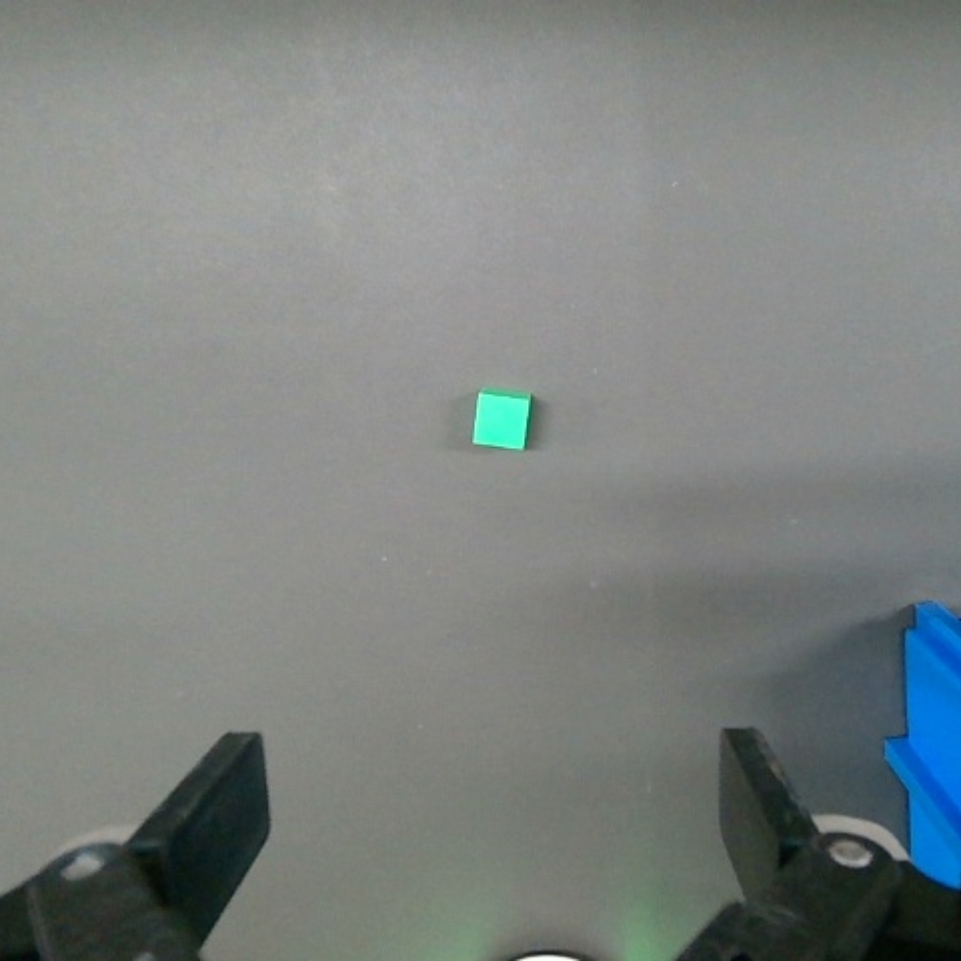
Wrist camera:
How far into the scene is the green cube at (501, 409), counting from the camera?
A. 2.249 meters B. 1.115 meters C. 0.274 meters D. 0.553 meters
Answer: D. 0.553 meters
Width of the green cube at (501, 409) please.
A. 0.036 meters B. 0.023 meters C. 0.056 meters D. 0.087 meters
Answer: A. 0.036 meters
